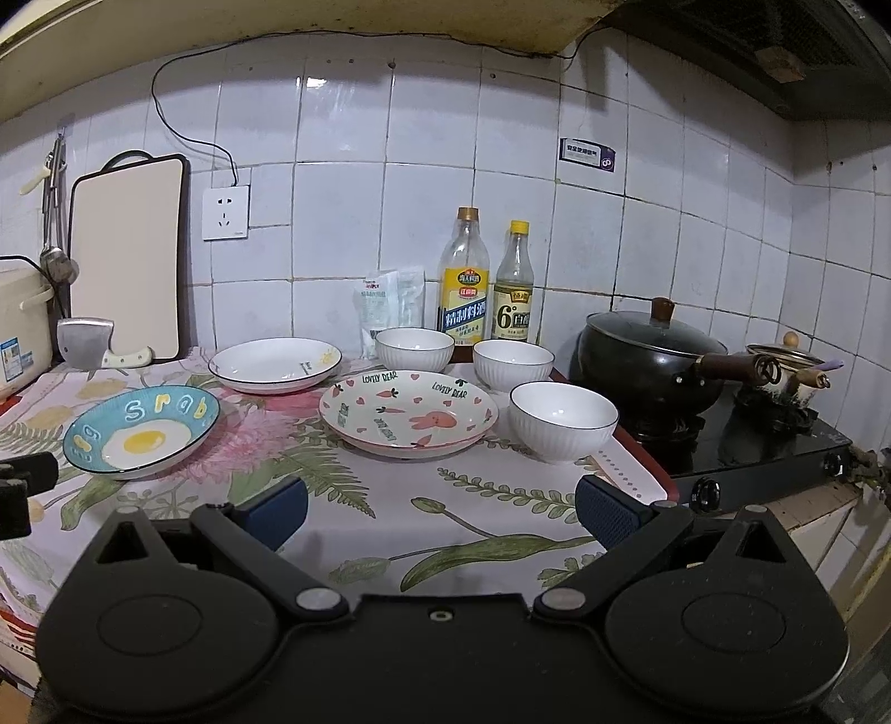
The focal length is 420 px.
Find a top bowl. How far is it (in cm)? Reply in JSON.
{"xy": [400, 353], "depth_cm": 58.3}
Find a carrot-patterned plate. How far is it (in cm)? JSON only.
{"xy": [404, 413], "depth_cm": 50.9}
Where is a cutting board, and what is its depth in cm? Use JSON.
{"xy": [128, 222], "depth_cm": 54.8}
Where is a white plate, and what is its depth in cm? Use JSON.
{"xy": [279, 365], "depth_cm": 64.4}
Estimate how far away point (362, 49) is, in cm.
53.7
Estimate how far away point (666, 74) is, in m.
0.610
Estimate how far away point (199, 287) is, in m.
0.653
